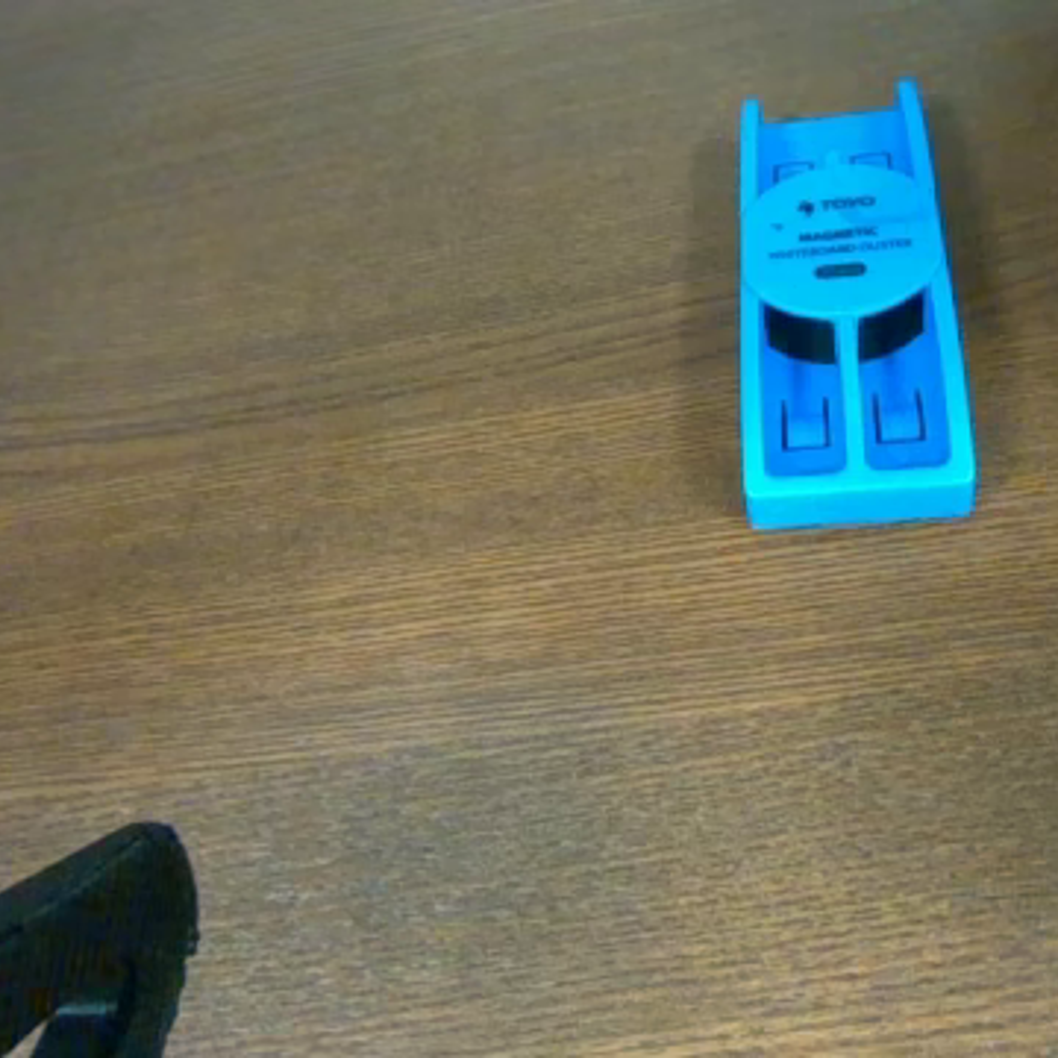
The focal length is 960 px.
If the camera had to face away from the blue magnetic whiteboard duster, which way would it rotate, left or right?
left
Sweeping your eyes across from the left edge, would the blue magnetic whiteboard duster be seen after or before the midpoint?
after
